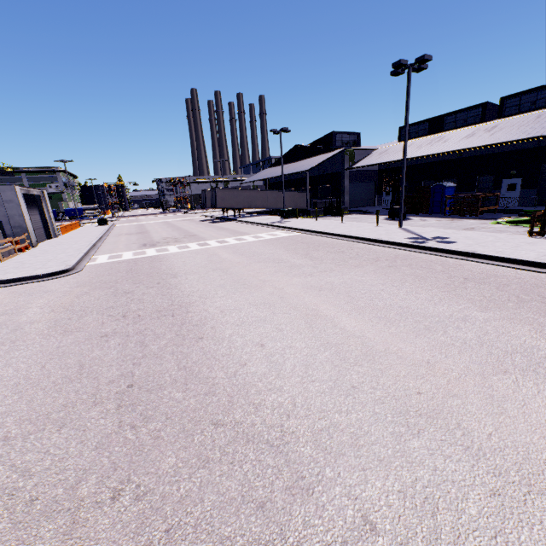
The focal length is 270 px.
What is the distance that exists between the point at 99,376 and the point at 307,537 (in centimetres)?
453

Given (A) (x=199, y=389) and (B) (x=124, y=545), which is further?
(A) (x=199, y=389)

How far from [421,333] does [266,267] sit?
290 inches

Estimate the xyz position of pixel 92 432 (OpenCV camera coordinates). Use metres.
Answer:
(-2.60, 2.29, 3.93)

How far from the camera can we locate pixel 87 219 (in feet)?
214

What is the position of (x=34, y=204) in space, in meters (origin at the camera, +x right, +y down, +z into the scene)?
(-22.74, -6.55, 26.03)

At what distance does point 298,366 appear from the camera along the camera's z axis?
16.7 ft

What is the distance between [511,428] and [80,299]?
11.7 metres

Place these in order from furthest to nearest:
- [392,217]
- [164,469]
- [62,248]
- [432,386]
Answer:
[392,217] → [62,248] → [432,386] → [164,469]

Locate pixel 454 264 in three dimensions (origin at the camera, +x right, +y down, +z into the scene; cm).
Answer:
(713, -35, 1073)

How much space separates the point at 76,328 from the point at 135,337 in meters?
2.07

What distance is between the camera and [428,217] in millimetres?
24688

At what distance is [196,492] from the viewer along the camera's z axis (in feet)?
9.90

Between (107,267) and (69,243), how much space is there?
503 inches

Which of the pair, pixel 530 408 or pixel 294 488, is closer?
pixel 294 488

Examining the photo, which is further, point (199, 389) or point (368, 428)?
point (199, 389)

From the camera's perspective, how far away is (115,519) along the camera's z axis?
9.22 ft

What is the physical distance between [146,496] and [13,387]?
3990 mm

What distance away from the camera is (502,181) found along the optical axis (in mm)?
26078

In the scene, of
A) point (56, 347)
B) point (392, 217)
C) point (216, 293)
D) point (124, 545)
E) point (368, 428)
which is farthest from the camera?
point (392, 217)

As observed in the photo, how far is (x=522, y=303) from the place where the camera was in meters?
6.98

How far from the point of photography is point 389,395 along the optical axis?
422 cm

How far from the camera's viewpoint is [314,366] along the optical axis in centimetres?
505
